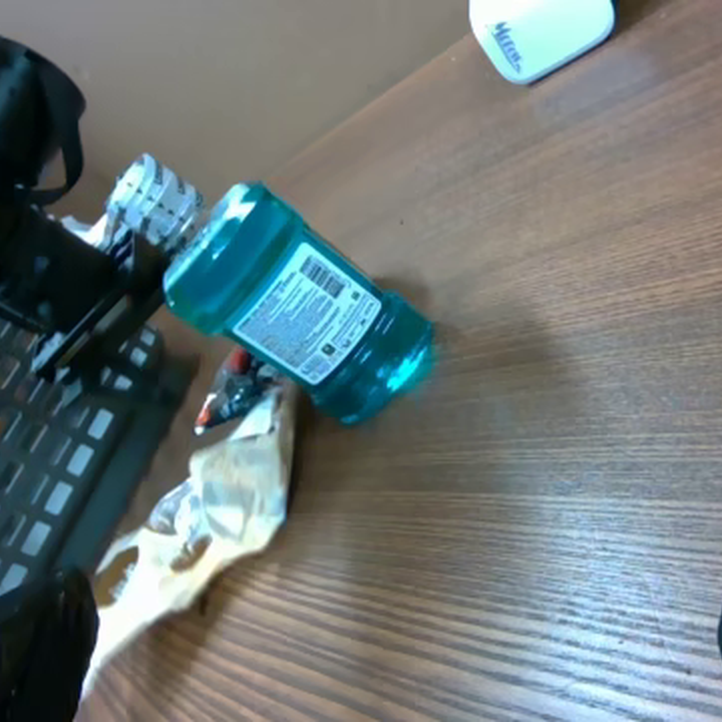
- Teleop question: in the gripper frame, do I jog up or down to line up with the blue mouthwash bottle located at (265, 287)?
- To aim directly at the blue mouthwash bottle located at (265, 287), the end effector must shift, in its own frame, down.
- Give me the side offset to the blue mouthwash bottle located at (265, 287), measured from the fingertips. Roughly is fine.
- Seen from the wrist camera, the blue mouthwash bottle located at (265, 287) is offset from the fingertips by 7cm left.
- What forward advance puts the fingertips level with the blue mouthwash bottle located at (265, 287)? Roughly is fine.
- Depth-wise, along the approach, the blue mouthwash bottle located at (265, 287) lies in front of the fingers by 23cm.
